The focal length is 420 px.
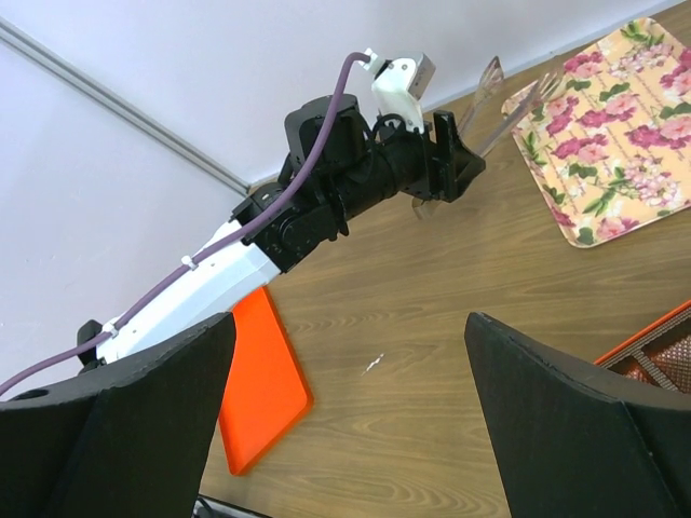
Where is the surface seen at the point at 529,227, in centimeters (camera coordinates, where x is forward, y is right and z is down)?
(55.0, 23.4, -4.5)

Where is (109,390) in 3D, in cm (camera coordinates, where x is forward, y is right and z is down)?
(8.3, -4.8, 2.6)

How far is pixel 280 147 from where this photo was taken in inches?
41.89

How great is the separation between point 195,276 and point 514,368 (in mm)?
345

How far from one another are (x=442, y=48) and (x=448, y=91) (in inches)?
2.92

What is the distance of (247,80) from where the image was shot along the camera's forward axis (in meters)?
0.866

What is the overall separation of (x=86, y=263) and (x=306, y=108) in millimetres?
683

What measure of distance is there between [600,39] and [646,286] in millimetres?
367

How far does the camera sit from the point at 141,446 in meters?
0.093

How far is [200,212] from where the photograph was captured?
3.410 feet

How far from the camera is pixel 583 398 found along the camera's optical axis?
7.9cm

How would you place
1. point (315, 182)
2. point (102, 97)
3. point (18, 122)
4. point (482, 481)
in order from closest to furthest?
1. point (315, 182)
2. point (482, 481)
3. point (18, 122)
4. point (102, 97)

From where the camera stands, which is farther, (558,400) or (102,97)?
(102,97)

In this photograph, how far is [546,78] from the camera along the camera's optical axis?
608mm

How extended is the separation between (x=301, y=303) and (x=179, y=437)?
659 mm

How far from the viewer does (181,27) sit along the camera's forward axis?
2.519ft

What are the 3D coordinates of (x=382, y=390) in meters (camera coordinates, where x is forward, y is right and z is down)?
(0.595, 0.045, 0.181)

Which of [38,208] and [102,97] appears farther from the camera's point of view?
[102,97]

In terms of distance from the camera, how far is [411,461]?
1.741 ft

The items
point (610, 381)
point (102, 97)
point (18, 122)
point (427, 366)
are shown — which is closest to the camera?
point (610, 381)

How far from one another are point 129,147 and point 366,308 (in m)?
0.654

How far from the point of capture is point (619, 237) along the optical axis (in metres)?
0.476

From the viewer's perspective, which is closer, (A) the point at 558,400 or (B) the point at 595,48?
(A) the point at 558,400
